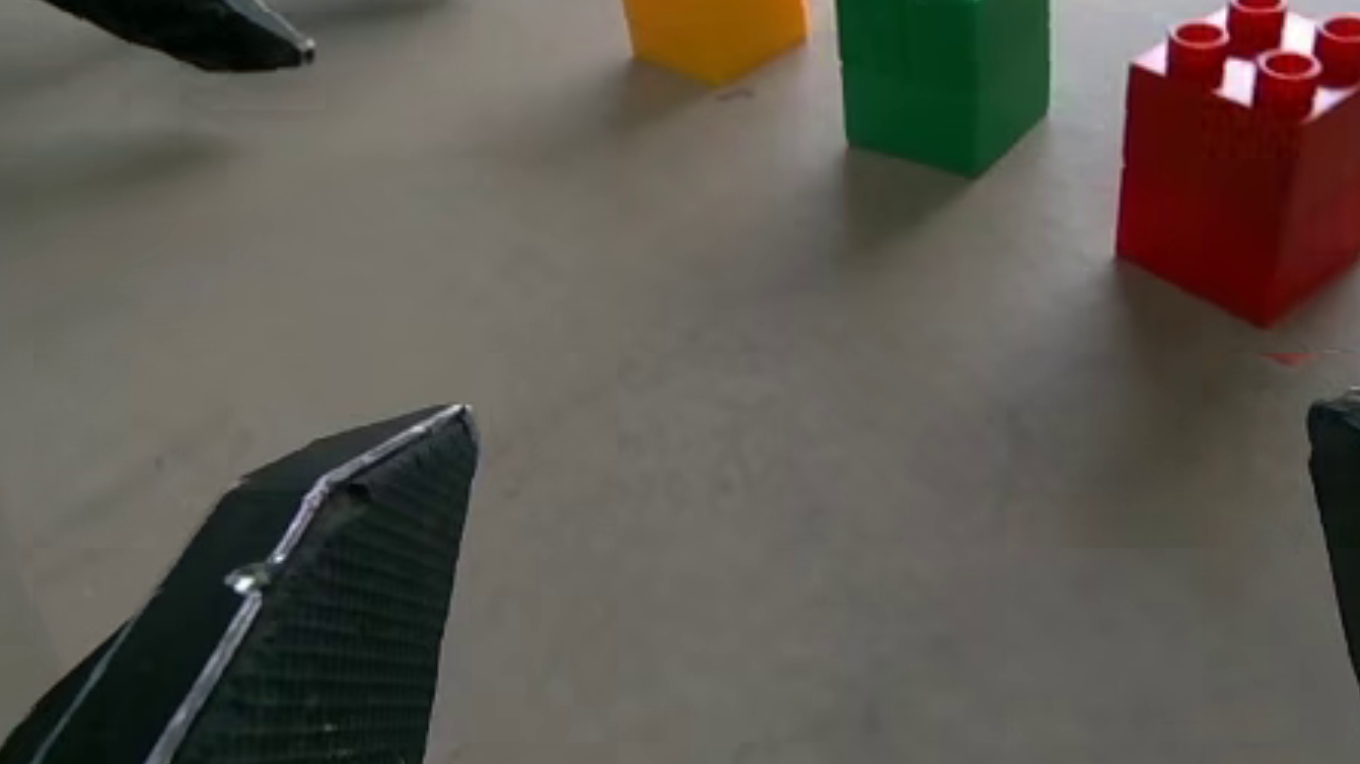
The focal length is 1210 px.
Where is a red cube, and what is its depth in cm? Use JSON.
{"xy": [1258, 150], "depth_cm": 18.2}
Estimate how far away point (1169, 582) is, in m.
0.156
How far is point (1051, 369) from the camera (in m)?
0.192
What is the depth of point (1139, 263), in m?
0.210
